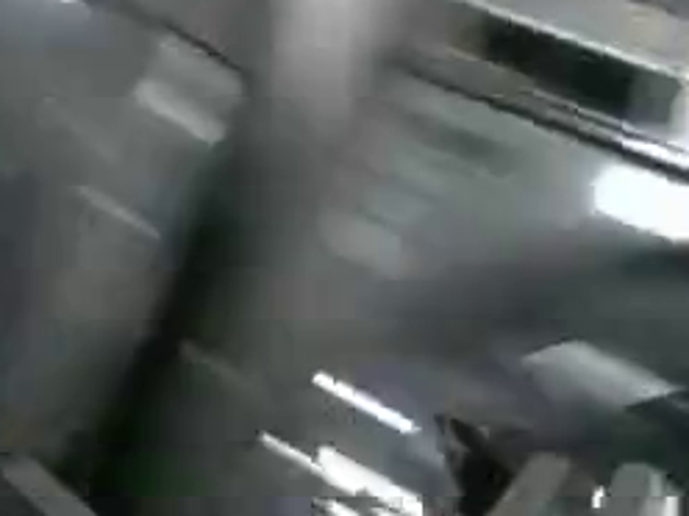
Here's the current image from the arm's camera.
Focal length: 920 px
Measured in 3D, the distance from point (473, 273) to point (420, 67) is 13.6 centimeters.
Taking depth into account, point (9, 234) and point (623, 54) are 41.6 centimeters apart.
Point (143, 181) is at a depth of 61.6 centimeters.
